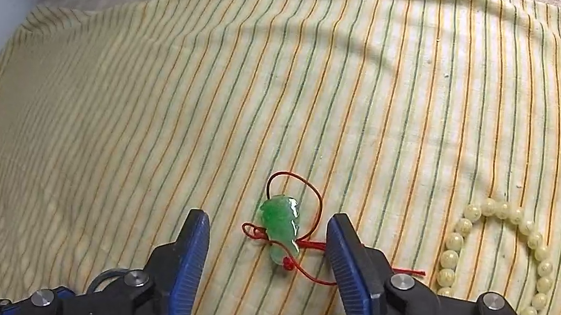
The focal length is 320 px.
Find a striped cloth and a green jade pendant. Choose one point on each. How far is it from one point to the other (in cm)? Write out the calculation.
Striped cloth: at (416, 101), depth ≈ 14.1 cm
Green jade pendant: at (279, 212), depth ≈ 13.8 cm
Offset in the image plane ≈ 8.2 cm
Depth offset = 14.1 - 13.8 = 0.3 cm
Straight-line distance = sqrt(offset in the image plane^2 + depth offset^2) = sqrt(8.2^2 + 0.3^2) = 8.2 cm
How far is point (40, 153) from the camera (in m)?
0.211
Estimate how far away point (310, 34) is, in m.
0.174
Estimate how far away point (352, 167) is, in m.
0.140
